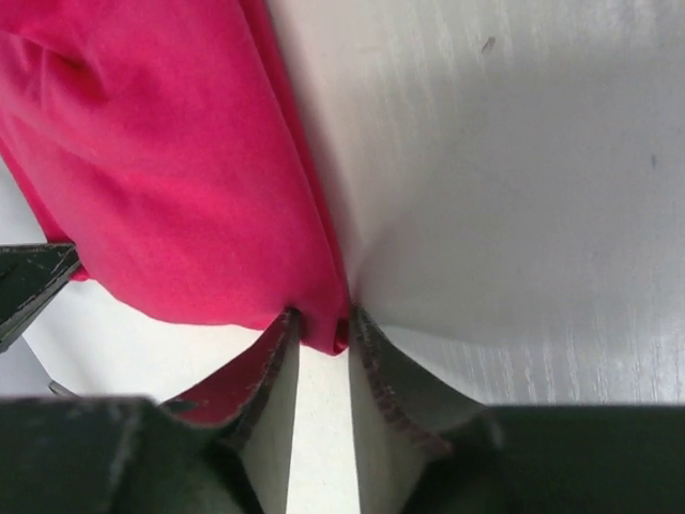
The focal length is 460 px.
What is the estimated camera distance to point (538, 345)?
0.374ft

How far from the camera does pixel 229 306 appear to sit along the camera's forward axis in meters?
0.169

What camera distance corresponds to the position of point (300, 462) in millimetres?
237

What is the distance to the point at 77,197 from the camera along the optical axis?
0.195 m

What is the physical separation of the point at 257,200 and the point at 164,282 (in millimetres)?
67

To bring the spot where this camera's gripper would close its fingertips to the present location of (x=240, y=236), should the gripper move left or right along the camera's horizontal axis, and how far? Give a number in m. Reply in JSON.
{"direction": "left", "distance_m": 0.027}

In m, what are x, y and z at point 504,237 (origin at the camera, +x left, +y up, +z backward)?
(-0.036, 0.005, -0.105)

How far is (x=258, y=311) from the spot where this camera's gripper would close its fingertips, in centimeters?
2.8

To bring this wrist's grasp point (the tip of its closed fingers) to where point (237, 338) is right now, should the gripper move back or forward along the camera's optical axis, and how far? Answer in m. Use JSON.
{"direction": "forward", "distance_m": 0.067}

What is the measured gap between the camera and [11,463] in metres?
0.029

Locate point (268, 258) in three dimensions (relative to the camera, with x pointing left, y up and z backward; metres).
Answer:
(0.024, 0.000, -0.148)

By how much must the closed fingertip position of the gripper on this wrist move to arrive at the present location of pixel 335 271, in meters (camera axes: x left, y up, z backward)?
(-0.004, 0.013, 0.011)

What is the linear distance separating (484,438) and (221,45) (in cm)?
11.4

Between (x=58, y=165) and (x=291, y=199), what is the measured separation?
12.6cm

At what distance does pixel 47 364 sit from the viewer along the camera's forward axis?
0.553 meters

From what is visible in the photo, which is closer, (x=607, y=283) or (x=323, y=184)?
(x=607, y=283)

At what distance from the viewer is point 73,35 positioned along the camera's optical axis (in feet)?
0.474

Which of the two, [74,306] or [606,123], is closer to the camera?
[606,123]

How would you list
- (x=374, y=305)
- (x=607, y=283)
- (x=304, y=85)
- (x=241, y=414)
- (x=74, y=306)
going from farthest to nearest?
(x=74, y=306), (x=374, y=305), (x=304, y=85), (x=607, y=283), (x=241, y=414)

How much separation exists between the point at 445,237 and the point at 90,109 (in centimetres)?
12.1

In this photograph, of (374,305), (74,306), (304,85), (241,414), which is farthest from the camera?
(74,306)

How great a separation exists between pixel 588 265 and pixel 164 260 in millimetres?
141

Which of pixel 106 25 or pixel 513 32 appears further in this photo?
pixel 106 25

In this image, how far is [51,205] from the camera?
227 mm

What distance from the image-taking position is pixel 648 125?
7.9cm

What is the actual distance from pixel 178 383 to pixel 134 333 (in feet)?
0.145

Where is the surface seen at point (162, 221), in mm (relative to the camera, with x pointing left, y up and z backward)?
(65, 13, -164)
